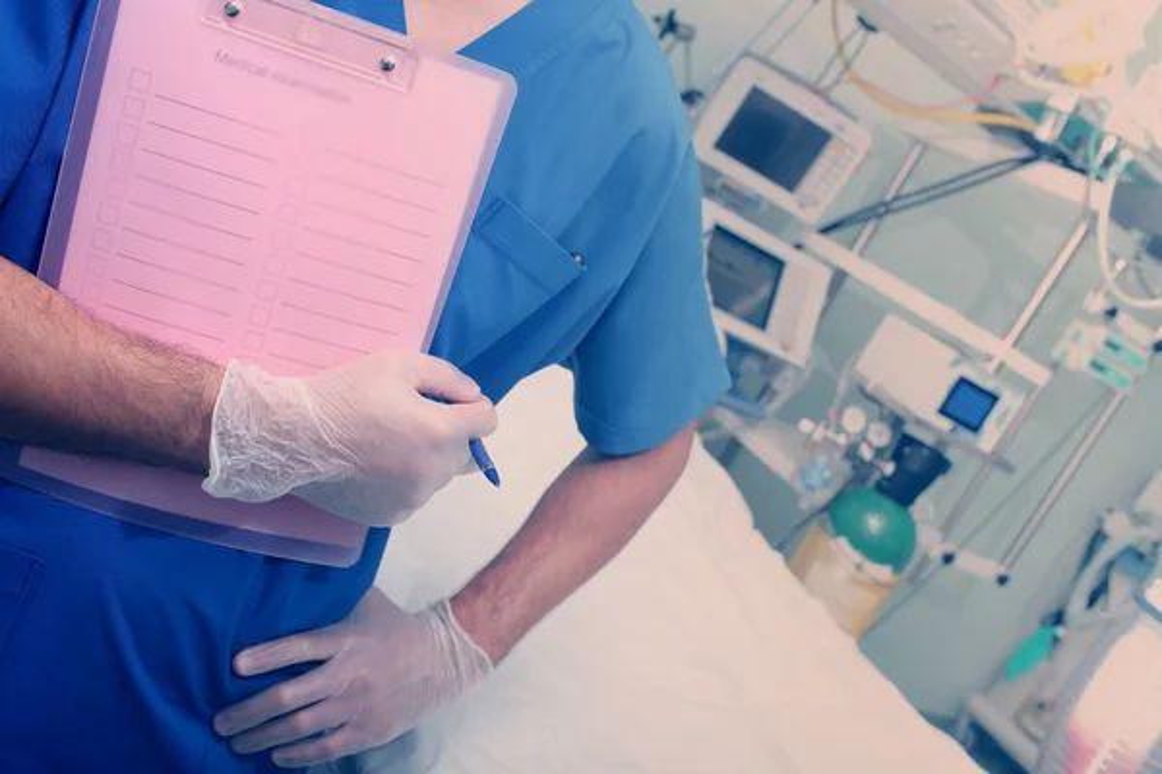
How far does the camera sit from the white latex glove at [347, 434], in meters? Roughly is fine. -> 0.73 m
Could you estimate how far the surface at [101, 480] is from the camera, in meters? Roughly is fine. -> 0.73 m
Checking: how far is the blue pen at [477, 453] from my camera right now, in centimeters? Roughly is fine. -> 78 cm
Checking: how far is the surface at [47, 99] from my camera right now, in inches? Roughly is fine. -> 28 in
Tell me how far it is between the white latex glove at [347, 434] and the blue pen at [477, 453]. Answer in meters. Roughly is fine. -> 0.08 m
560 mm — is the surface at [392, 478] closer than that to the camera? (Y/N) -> N
